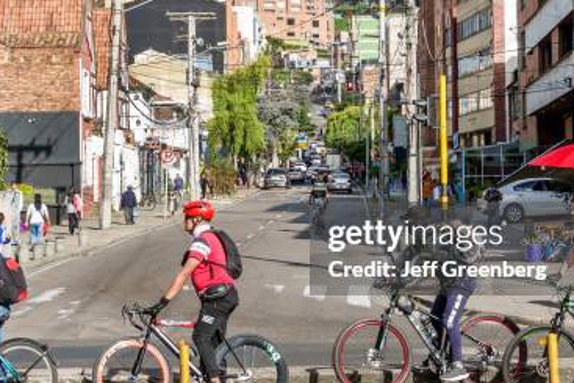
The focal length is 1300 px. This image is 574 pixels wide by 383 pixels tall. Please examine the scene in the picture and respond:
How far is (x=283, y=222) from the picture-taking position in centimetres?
5004

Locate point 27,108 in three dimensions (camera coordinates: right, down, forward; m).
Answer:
(-12.05, -3.84, 59.88)

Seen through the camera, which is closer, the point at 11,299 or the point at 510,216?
the point at 11,299

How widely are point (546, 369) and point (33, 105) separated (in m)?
49.9

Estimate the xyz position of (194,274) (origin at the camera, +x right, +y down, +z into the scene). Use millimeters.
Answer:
(-830, 745, 11713)

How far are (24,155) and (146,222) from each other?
9.59 meters

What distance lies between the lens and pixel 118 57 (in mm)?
46175

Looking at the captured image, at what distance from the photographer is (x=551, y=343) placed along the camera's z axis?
10.7 m

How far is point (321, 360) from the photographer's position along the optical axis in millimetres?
14791

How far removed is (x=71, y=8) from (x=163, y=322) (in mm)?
51612

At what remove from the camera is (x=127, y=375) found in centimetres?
1184

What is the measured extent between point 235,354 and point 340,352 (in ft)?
3.97

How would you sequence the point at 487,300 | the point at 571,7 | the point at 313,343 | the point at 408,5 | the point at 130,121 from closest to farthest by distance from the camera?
1. the point at 313,343
2. the point at 487,300
3. the point at 408,5
4. the point at 571,7
5. the point at 130,121

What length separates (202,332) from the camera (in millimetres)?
11619

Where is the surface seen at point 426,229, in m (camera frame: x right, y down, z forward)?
(1.59, 0.43, 15.03)

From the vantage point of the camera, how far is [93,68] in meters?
65.8

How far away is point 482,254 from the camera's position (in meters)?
14.3

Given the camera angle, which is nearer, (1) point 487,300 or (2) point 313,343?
(2) point 313,343

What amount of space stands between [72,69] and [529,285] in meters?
46.4

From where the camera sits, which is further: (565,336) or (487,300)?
(487,300)

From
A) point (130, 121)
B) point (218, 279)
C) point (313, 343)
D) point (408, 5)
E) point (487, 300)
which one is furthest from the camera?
point (130, 121)

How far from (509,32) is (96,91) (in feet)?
81.4

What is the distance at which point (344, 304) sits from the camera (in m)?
22.5
